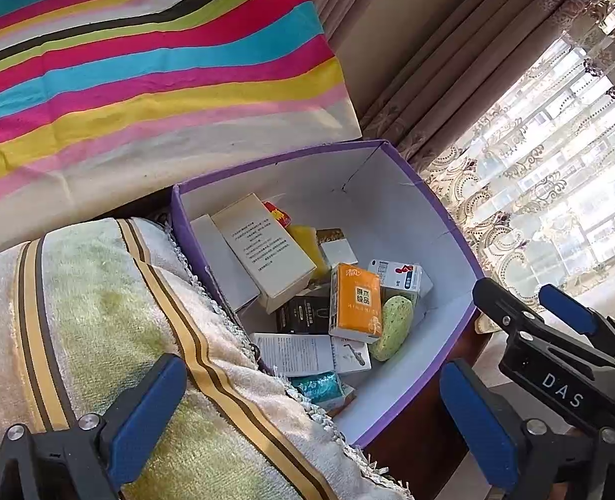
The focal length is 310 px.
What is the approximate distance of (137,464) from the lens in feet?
0.19

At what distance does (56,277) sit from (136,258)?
4.9 centimetres

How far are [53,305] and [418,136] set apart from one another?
1012 mm

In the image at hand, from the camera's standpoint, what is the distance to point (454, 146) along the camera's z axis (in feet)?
3.18

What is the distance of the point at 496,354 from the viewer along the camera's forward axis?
0.98m

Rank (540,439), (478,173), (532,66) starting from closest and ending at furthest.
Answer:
(540,439) → (532,66) → (478,173)

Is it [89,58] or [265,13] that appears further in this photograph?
[265,13]

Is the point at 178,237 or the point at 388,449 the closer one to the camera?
the point at 178,237

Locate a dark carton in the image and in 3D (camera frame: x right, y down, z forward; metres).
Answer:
[303, 316], at (-0.004, 0.065, 0.296)

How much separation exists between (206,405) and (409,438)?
0.97 m

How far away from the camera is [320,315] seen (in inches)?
11.99

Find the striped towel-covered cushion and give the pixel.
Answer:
(83, 324)

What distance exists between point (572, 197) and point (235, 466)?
106.3cm

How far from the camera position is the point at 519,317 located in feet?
0.40

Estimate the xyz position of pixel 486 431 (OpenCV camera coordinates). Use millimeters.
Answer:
(51, 51, 65)

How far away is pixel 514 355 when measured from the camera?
10.2cm

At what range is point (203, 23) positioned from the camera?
366 mm

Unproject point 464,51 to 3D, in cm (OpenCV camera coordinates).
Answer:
(44.4, -58.3, 67.2)

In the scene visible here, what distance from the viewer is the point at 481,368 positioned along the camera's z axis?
0.97 m
